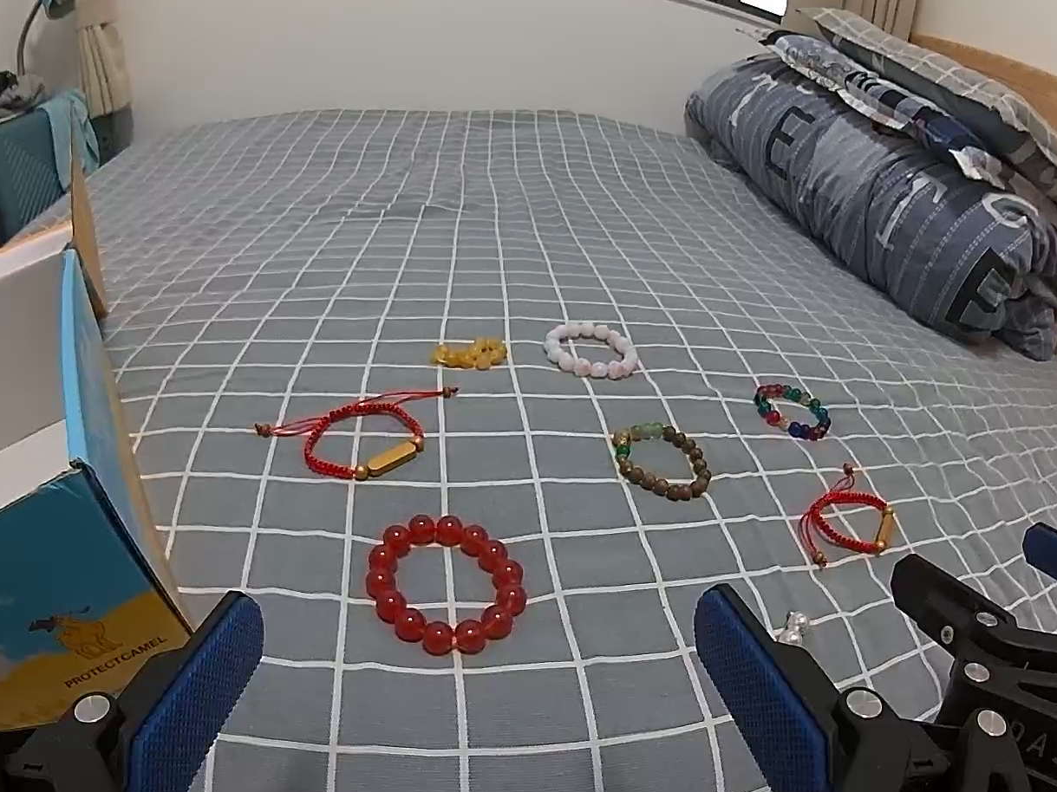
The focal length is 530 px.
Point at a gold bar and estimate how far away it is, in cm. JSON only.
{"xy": [397, 455], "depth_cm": 28.9}
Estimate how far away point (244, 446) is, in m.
0.290
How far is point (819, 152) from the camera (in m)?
0.655
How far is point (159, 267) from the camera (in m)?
0.514
